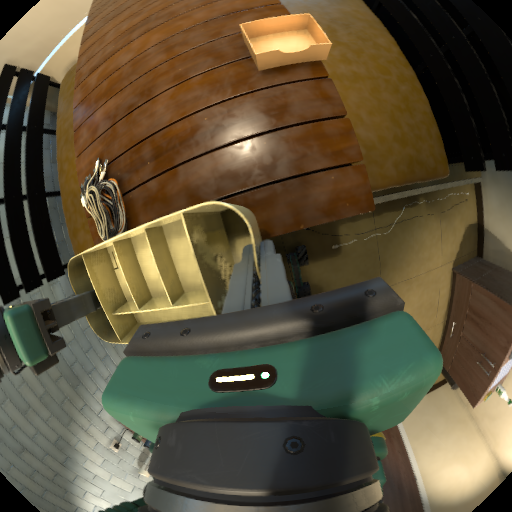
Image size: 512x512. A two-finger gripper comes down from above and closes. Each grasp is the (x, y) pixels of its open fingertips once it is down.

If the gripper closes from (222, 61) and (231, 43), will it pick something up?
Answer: No

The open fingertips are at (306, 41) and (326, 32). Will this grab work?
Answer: Yes

